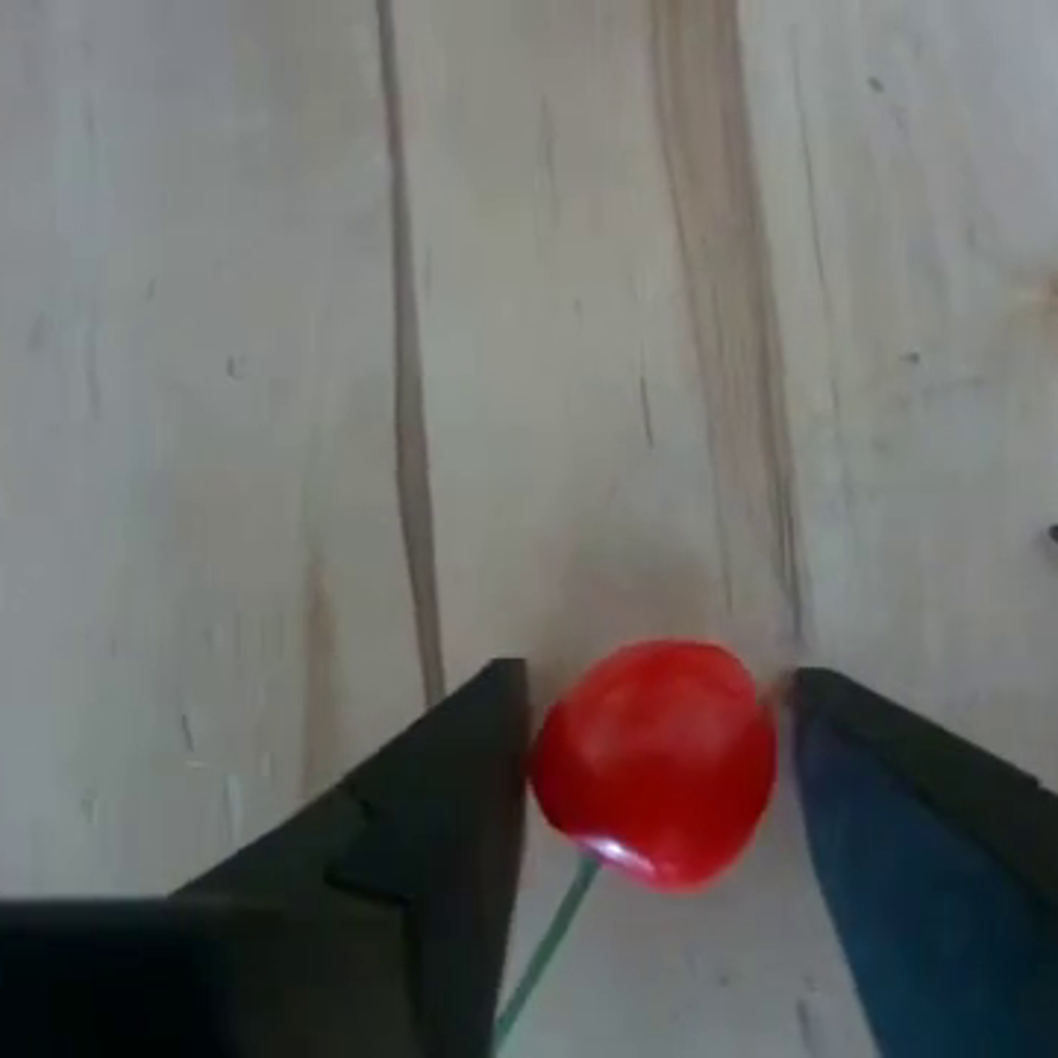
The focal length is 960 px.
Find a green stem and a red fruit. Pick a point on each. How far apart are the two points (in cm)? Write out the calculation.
Green stem: at (545, 944), depth: about 10.3 cm
Red fruit: at (656, 747), depth: about 8.6 cm
Difference across the image: about 2.7 cm
Depth difference = 10.3 - 8.6 = 1.7 cm
Total distance = sqrt(difference across the image^2 + depth difference^2) = sqrt(2.7^2 + 1.7^2) = 3.2 cm
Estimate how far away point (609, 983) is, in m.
0.102
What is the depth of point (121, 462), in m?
0.108
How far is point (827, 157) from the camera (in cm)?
11.0
